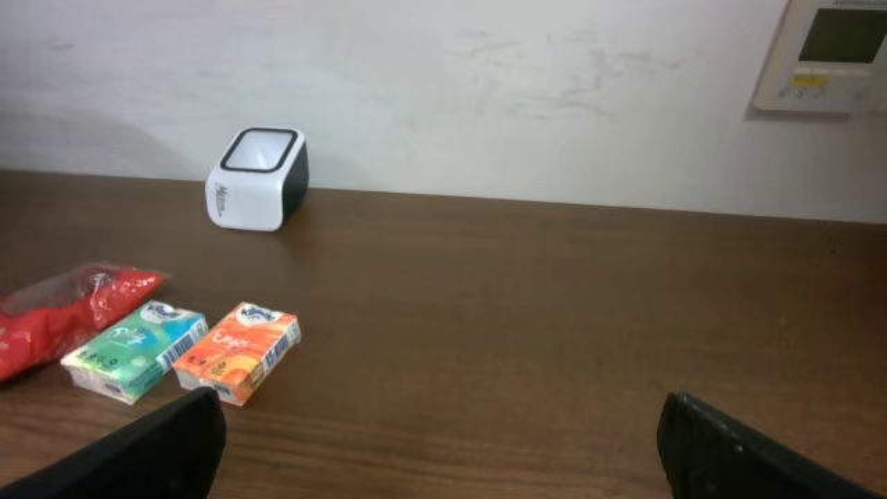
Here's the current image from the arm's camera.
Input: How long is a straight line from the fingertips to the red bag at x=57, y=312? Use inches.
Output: 15.0 inches away.
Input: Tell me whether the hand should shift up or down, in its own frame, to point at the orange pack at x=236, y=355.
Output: You'd move down.
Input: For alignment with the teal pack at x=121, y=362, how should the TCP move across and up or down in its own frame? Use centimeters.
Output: Move the gripper 21.5 centimeters to the left and 12.3 centimeters down.
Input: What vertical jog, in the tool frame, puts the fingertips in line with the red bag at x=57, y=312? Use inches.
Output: For the arm to point straight at the red bag at x=57, y=312, its up/down shift in the end effector's frame is 4.5 inches down.
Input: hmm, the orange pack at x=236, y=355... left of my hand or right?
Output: From what I can see, left.
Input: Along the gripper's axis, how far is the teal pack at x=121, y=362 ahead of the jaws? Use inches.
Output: Roughly 6.6 inches.
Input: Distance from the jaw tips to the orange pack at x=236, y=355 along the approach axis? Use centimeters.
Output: About 17.2 centimeters, forward only.
